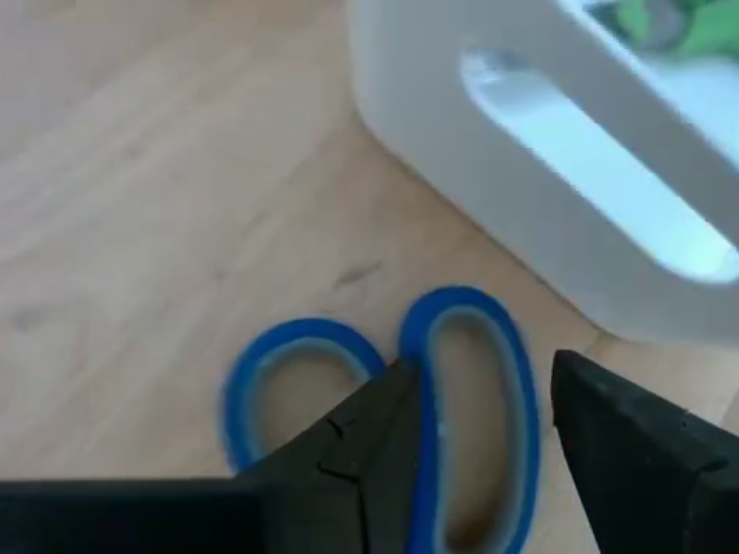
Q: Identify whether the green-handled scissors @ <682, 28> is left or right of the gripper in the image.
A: right
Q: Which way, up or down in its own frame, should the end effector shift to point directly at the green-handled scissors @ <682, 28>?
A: up
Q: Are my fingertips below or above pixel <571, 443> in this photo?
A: above
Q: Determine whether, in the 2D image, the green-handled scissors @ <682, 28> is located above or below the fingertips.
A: above
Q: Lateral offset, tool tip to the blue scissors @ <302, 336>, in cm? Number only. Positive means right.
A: -4.3
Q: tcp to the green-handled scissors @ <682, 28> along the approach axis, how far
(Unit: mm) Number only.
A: 75
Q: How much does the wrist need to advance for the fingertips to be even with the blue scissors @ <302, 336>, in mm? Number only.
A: 13
